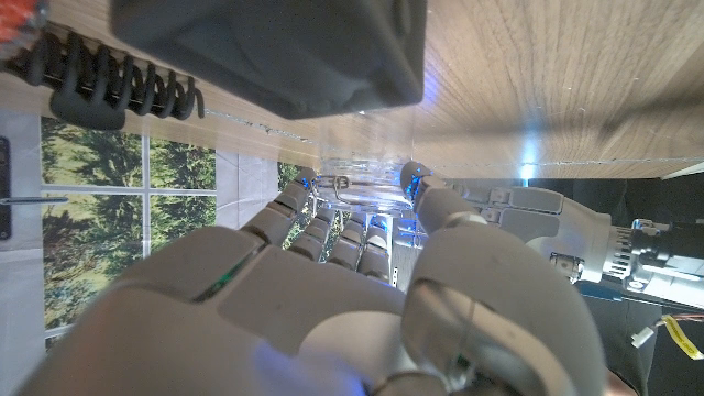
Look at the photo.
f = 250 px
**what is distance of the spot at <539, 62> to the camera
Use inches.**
~5.2 inches.

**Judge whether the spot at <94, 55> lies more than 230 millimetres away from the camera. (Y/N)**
N.

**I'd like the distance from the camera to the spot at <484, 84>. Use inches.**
~6.3 inches.

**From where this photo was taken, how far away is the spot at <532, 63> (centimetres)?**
~13.4 centimetres.

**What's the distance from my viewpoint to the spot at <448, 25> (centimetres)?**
~10.9 centimetres.

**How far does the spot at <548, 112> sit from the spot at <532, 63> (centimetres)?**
~9.0 centimetres.

